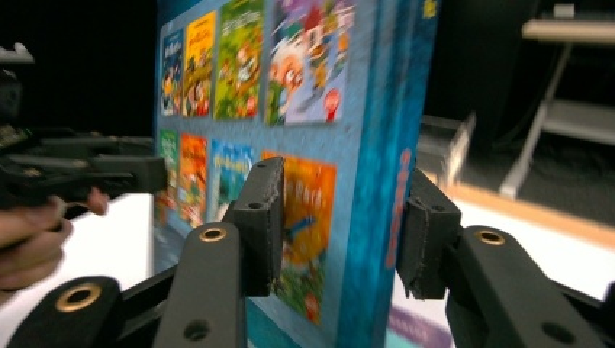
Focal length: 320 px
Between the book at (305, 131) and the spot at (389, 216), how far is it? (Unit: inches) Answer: 1.6 inches
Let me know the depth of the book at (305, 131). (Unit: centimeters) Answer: 10.4 centimeters
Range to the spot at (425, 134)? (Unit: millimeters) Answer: 408 millimeters
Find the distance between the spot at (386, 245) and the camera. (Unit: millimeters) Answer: 81 millimeters
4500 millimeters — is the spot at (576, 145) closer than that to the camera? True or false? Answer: True
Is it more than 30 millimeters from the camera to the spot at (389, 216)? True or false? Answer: True
